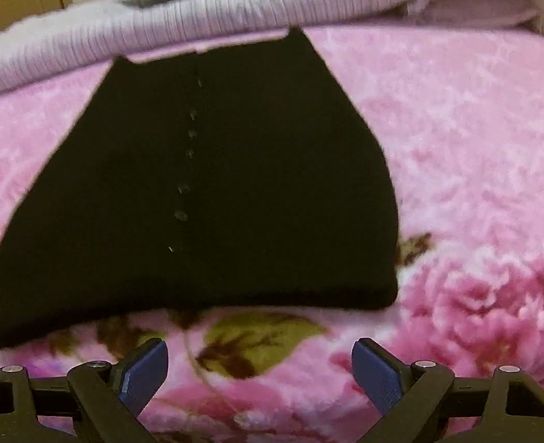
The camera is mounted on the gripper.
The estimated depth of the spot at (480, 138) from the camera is 0.417 metres.
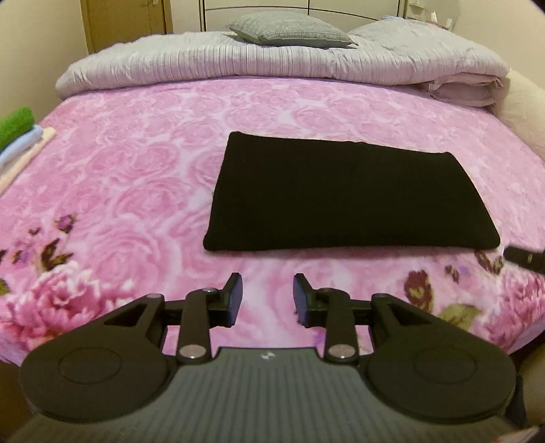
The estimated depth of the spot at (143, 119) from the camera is 0.555 metres.
